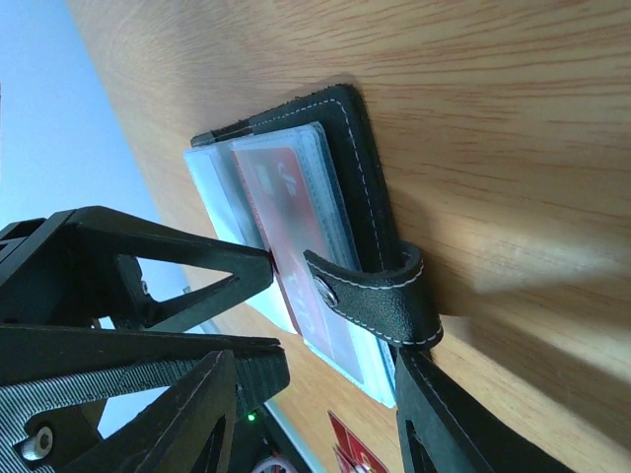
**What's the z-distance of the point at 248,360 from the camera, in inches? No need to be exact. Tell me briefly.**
The point at 248,360 lies at roughly 4 in from the camera.

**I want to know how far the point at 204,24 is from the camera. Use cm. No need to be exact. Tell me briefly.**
The distance from the camera to the point at 204,24 is 14 cm.

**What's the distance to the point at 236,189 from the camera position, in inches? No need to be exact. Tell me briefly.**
In camera coordinates, the point at 236,189 has a depth of 7 in.

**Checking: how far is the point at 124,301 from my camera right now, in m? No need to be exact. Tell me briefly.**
Looking through the camera, the point at 124,301 is about 0.16 m away.

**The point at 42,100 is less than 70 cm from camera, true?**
Yes

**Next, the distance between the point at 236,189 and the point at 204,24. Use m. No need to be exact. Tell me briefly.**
The estimated distance from the point at 204,24 to the point at 236,189 is 0.06 m.

